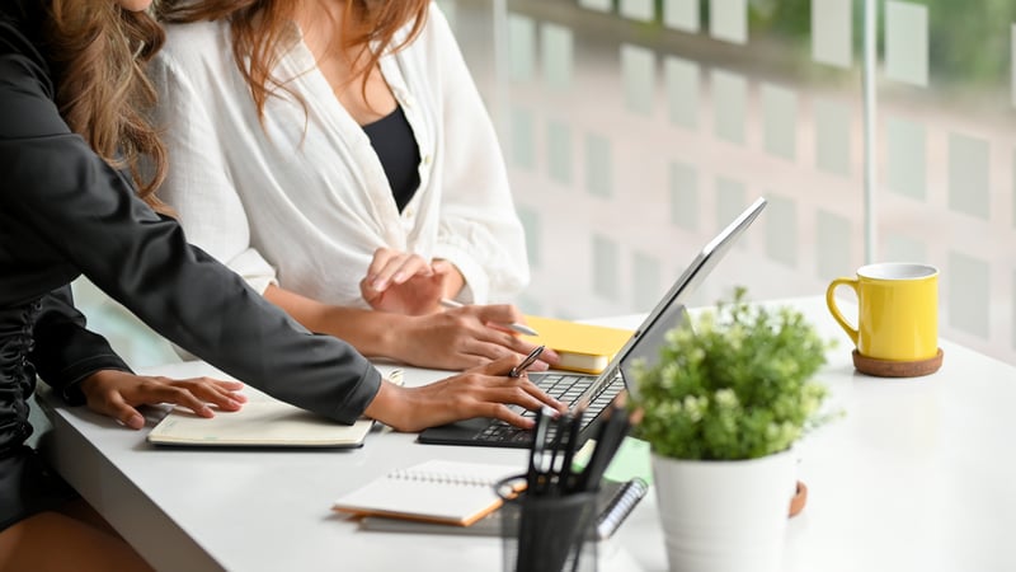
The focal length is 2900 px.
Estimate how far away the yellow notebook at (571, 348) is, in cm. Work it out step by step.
Edges: (523, 318), (632, 334)
Real size ≈ 11.6 cm
Size in pixels = √((632 - 523)² + (334 - 318)²) = 110 px
Depth = focal length · real size / size in pixels = 2900 · 11.6 / 110 = 305.8 cm
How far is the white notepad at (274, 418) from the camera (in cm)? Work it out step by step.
Edges: (158, 422), (374, 422)
Real size ≈ 20.8 cm
Size in pixels = 374 - 158 = 216 px
Depth = focal length · real size / size in pixels = 2900 · 20.8 / 216 = 279.3 cm
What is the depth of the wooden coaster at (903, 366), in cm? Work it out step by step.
Edges: (853, 364), (942, 363)
Real size ≈ 9.1 cm
Size in pixels = √((942 - 853)² + (364 - 363)²) = 89 px
Depth = focal length · real size / size in pixels = 2900 · 9.1 / 89 = 296.5 cm
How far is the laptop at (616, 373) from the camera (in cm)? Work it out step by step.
Edges: (418, 443), (767, 201)
Real size ≈ 40.7 cm
Size in pixels = √((767 - 418)² + (443 - 201)²) = 425 px
Depth = focal length · real size / size in pixels = 2900 · 40.7 / 425 = 277.7 cm
